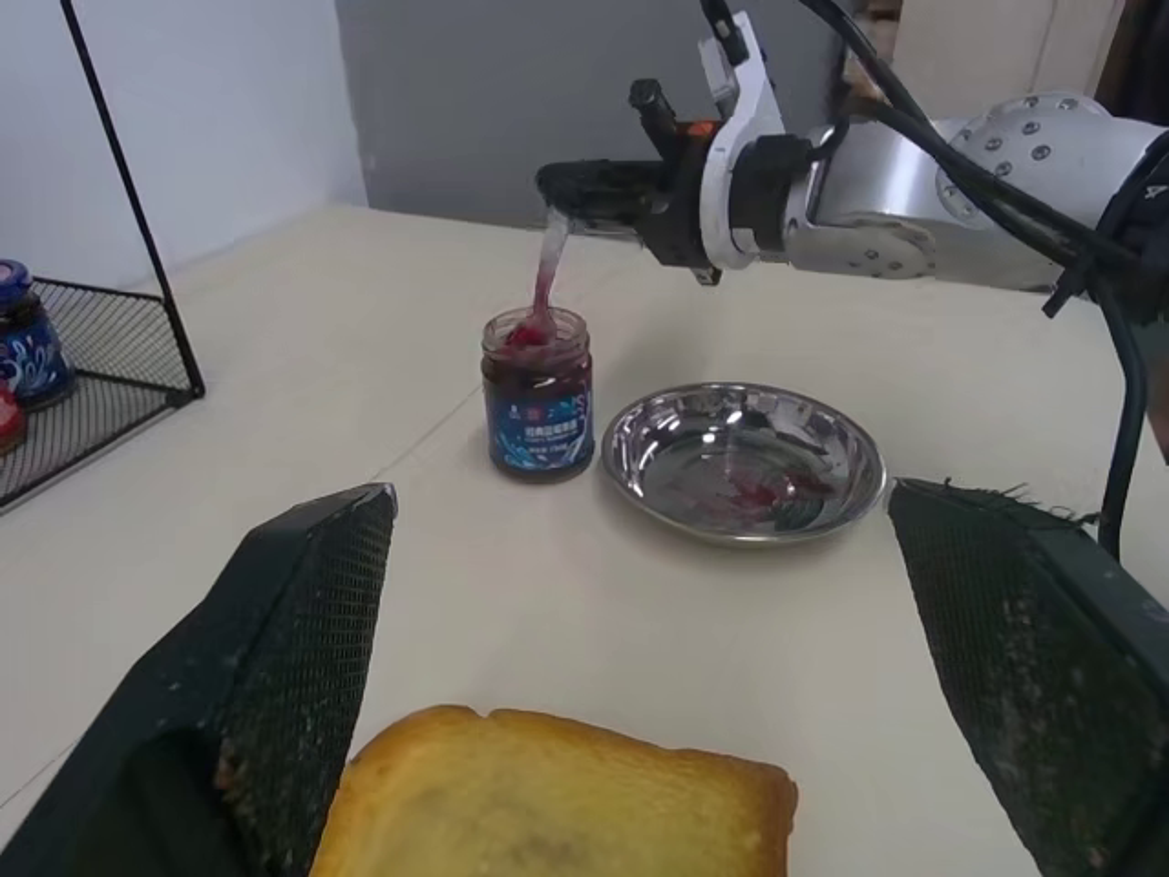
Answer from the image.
Prompt: More than 20 mm wide: is that true of the jam located at <537, 384>?
A) Yes B) No
Response: A)

Prompt: If you measured straight from the jam located at <537, 384> to the bread slice located at <457, 793> with a ruler, what would you get?
A) 30 mm B) 55 mm C) 185 mm D) 101 mm
Response: C)

